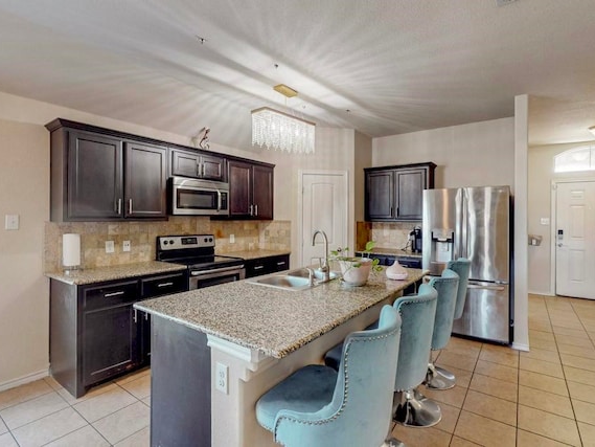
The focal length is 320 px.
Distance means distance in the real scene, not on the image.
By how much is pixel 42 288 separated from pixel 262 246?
2.69 m

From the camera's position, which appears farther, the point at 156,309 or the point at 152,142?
the point at 152,142

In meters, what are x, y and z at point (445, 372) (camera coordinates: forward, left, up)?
(2.85, -1.32, -1.32)

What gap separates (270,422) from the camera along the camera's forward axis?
1.33 m

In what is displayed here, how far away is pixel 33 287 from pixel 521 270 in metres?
4.72

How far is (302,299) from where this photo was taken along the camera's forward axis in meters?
1.88

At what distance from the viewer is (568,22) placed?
2077mm

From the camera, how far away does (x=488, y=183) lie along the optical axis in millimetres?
4247

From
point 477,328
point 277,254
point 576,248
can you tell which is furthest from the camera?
point 576,248

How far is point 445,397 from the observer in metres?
2.49

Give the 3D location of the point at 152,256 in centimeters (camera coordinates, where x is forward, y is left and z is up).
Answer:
(360, 160, -37)

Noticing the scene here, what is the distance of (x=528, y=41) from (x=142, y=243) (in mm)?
3873

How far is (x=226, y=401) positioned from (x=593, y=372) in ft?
11.0

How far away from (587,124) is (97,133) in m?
5.84

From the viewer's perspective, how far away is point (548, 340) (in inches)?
142

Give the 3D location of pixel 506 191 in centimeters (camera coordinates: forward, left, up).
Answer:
(340, -222, 34)

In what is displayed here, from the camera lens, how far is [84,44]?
2.35m

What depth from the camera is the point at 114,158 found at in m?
2.99

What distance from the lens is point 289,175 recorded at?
15.4ft

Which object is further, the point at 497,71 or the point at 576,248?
the point at 576,248

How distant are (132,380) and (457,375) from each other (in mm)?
2842

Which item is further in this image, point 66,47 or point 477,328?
point 477,328

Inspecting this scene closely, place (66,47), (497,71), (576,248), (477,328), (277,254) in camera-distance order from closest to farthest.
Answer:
(66,47)
(497,71)
(477,328)
(277,254)
(576,248)
